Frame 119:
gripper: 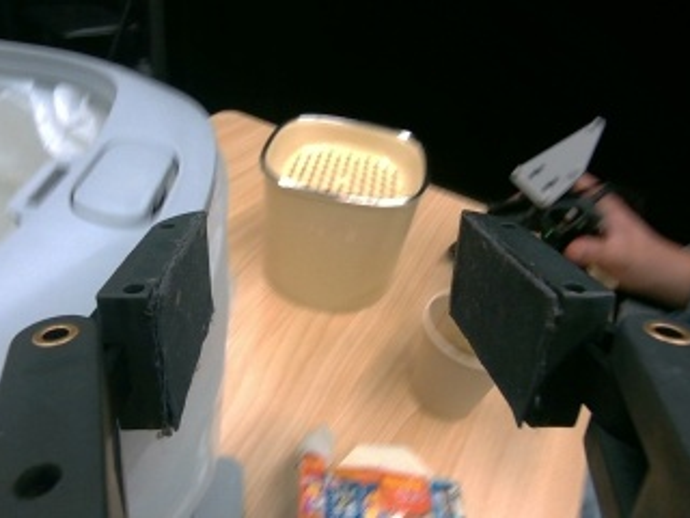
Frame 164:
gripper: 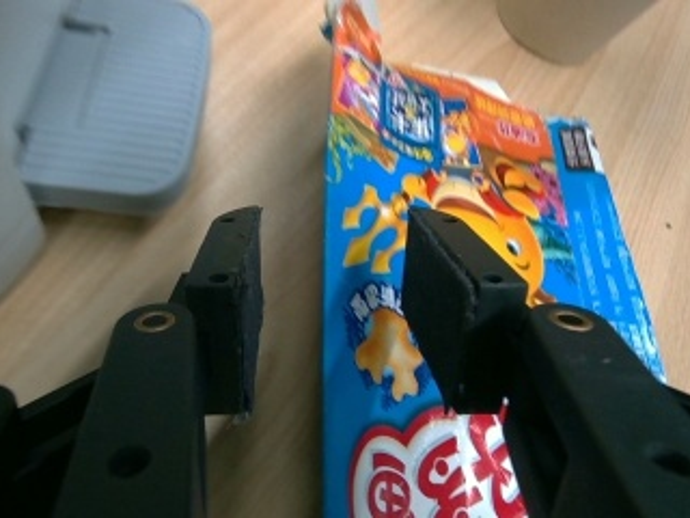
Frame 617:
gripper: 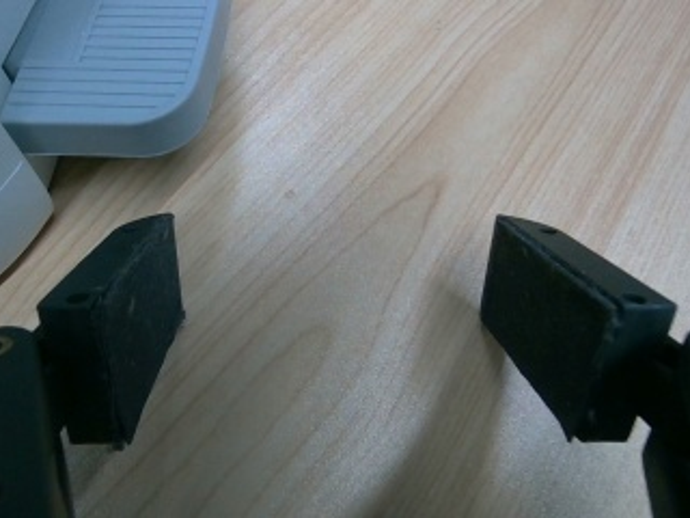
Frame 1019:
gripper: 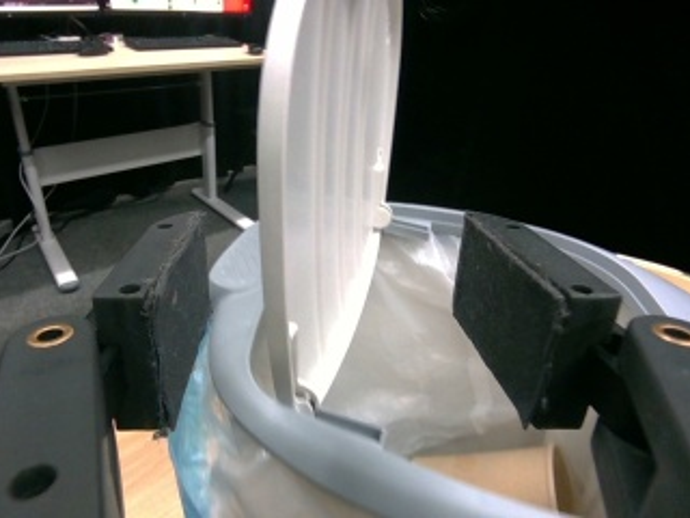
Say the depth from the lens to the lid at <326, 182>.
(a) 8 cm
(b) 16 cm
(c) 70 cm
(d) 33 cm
(b) 16 cm

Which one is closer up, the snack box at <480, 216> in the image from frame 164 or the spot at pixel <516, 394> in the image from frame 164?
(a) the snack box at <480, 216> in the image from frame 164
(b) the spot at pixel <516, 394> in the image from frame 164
(b) the spot at pixel <516, 394> in the image from frame 164

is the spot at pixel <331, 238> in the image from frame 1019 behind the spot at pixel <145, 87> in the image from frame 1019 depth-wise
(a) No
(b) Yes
(a) No

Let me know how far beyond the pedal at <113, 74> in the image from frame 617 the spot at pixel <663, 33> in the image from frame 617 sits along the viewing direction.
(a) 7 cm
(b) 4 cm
(a) 7 cm

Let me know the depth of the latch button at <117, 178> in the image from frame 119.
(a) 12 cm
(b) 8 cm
(a) 12 cm

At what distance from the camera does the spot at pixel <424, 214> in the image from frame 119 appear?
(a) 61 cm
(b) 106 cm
(a) 61 cm

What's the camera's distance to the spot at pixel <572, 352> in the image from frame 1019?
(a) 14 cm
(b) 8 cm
(b) 8 cm

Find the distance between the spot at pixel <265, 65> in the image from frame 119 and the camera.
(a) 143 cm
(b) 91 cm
(a) 143 cm

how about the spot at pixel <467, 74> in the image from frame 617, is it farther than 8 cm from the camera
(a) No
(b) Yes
(b) Yes

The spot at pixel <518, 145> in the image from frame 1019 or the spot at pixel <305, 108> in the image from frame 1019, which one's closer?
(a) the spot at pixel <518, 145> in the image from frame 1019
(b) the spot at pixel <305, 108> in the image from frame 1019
(b) the spot at pixel <305, 108> in the image from frame 1019

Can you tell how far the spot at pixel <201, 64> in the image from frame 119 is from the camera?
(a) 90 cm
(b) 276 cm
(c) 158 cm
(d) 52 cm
(c) 158 cm

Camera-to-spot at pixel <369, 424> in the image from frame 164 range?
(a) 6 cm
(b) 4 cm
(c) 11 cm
(c) 11 cm

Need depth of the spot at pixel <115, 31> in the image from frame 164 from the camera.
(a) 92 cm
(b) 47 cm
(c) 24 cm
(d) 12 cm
(d) 12 cm

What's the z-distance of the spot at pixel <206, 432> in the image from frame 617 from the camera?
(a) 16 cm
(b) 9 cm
(b) 9 cm

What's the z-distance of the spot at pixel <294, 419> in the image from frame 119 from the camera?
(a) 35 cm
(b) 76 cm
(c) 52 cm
(a) 35 cm

